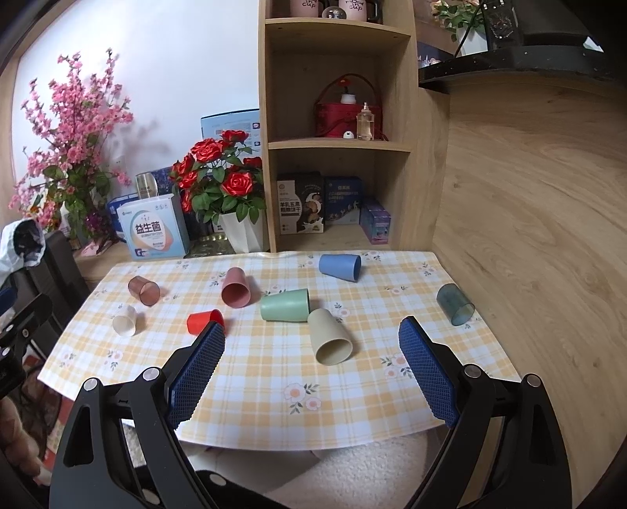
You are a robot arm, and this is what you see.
(1) Could you figure out which of the spot at (443, 107) and the spot at (210, 261) is farther away?
Solution: I'd go with the spot at (210, 261).
(2) Could you figure out which of the spot at (432, 163) and the spot at (347, 325) is farther away?
Solution: I'd go with the spot at (432, 163).
(3) Could you figure out which of the spot at (441, 210) and the spot at (421, 74) is farther away?
Solution: I'd go with the spot at (441, 210).
(4) What distance separates the spot at (397, 277) from the camera? Roughly is fine.
Solution: 667 millimeters.
(5) Q: distance between the spot at (347, 325) and the spot at (432, 163)? Roughly is fine.
Solution: 541 millimeters or so.
(6) Straight-line distance, the spot at (397, 277) to the spot at (421, 74)? Roughly is fine.
Solution: Around 605 millimeters.
